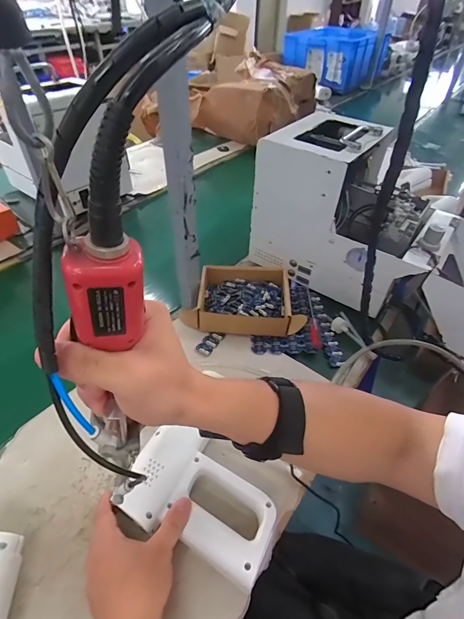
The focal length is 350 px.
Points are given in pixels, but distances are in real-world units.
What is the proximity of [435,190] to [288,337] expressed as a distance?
2.448 feet

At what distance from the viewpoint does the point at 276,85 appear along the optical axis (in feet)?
4.020

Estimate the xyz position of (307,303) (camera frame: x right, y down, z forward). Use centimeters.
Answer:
(15.0, -1.2, 68.8)

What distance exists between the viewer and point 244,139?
4.455 ft

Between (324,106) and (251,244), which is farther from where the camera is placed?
(324,106)

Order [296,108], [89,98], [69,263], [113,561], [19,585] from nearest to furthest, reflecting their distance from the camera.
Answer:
[89,98] < [69,263] < [113,561] < [19,585] < [296,108]

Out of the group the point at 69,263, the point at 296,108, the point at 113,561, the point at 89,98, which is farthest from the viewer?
the point at 296,108

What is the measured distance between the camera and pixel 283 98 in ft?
4.093

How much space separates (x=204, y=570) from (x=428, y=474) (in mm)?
266

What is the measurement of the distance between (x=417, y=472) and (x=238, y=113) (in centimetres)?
127.0

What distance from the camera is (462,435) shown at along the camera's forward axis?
0.287 m

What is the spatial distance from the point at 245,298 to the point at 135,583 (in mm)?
449

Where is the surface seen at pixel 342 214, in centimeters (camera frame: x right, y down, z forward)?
(21.6, -18.6, 67.4)

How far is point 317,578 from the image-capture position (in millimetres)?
492

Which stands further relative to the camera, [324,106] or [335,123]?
[324,106]

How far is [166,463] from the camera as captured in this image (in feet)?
1.369

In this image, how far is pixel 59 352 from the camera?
20.2 centimetres

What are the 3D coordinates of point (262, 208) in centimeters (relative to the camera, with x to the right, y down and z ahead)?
(5.9, -19.8, 67.2)

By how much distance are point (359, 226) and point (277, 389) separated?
0.487 metres

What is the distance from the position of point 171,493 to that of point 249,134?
128.9 cm

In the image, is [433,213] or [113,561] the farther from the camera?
[433,213]

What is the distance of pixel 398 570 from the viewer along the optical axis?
0.495m

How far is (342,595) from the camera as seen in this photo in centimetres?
46.8
